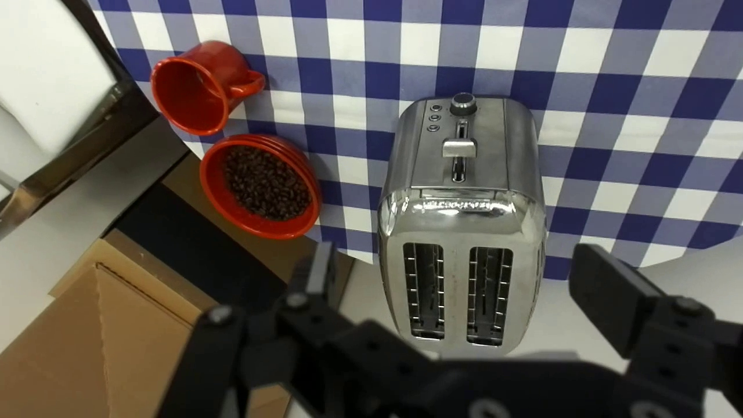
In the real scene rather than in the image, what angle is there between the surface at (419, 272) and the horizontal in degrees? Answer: 39
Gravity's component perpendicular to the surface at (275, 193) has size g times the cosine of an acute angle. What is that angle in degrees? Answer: 4
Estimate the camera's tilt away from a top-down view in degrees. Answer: 41
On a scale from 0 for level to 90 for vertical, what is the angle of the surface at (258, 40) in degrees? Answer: 0
